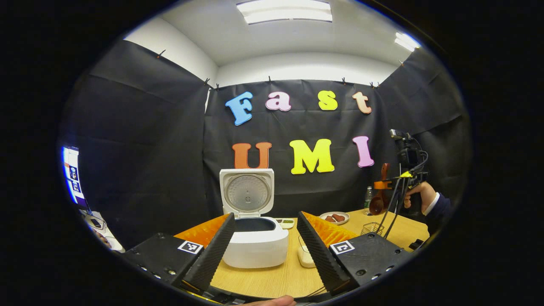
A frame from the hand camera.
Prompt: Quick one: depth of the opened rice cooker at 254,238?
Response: It's roughly 29.7 centimeters from the lens.

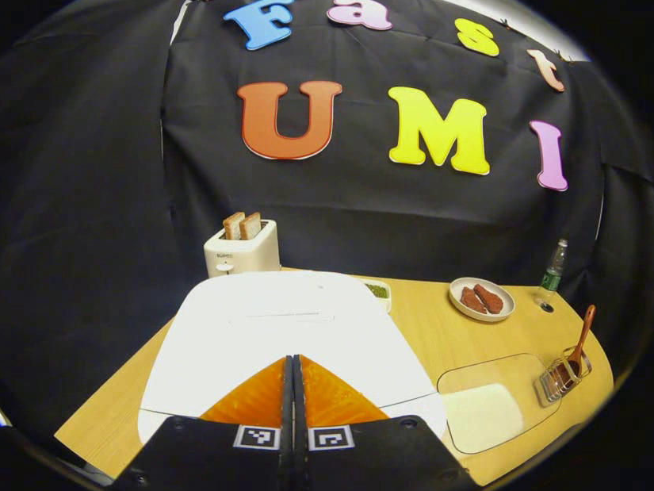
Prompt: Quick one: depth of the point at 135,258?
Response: It's roughly 62.1 centimeters from the lens.

